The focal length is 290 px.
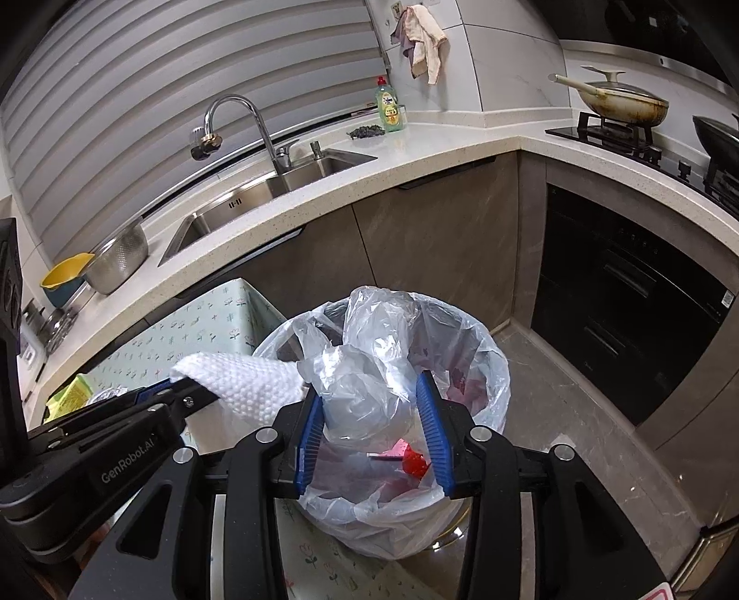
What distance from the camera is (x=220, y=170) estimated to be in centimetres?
87.5

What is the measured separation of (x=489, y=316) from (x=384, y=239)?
22.98 inches

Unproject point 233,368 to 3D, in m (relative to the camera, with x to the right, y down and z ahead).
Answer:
(-0.070, 0.030, 0.133)

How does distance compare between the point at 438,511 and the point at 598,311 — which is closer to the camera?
the point at 438,511

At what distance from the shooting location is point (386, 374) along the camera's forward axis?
12.9 cm

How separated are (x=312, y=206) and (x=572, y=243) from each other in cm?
68.2

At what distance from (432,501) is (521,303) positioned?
998 mm

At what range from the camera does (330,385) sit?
116 mm

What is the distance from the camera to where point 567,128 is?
1.956ft

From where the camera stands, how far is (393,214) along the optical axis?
60.4 centimetres

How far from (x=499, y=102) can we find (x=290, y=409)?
0.980 m

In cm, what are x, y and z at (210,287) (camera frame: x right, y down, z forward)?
(-31.8, -4.5, 50.2)

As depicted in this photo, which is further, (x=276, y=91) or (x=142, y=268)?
(x=276, y=91)

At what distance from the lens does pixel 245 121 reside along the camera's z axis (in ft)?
2.674

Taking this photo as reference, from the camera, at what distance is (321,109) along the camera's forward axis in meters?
0.904

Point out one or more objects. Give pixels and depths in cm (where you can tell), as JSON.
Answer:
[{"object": "translucent white plastic bag", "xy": [481, 369], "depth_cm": 25.9}, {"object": "small red scrap", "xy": [416, 464]}]

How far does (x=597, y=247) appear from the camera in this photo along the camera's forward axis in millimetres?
558

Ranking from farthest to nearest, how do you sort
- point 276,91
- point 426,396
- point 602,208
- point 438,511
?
point 276,91 > point 602,208 > point 438,511 > point 426,396
